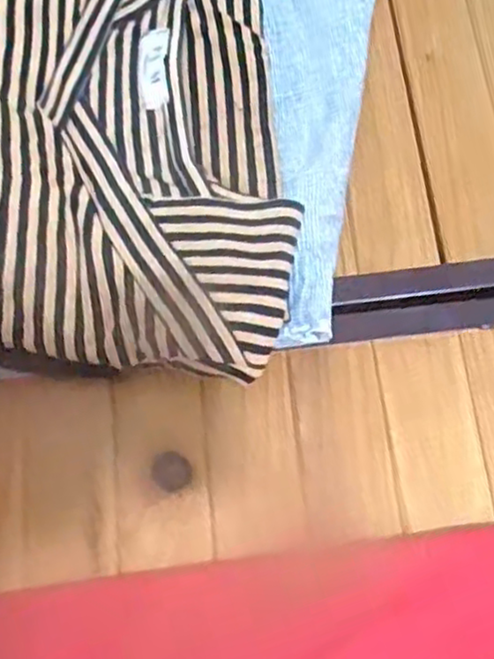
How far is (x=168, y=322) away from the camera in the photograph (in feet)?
1.186

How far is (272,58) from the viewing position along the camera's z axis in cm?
42.7

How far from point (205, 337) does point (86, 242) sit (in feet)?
0.286

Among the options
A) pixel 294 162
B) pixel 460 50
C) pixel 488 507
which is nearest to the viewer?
pixel 488 507

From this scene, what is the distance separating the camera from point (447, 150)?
0.426 metres

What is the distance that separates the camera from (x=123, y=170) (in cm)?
40.6

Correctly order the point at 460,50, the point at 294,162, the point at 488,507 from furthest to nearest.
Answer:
the point at 460,50 > the point at 294,162 > the point at 488,507

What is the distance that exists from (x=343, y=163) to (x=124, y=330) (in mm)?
158

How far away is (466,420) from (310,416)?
0.286 feet

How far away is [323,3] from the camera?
449 mm

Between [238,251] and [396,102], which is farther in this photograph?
[396,102]

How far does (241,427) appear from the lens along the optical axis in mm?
378

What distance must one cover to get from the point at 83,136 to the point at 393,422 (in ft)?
0.805

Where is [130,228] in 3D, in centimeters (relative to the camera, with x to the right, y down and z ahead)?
(-6.4, -5.5, 38.6)

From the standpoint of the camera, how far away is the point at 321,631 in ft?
1.091

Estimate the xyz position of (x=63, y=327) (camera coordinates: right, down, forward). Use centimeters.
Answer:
(-9.5, -0.1, 37.0)

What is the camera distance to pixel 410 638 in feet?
1.047

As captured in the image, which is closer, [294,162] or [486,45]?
[294,162]

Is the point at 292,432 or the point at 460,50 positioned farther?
the point at 460,50

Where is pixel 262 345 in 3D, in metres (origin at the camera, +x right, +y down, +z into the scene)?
(0.008, 0.008, 0.357)

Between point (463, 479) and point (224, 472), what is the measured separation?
0.426ft

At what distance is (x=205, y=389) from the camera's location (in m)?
0.379

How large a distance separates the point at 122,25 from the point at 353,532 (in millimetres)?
331
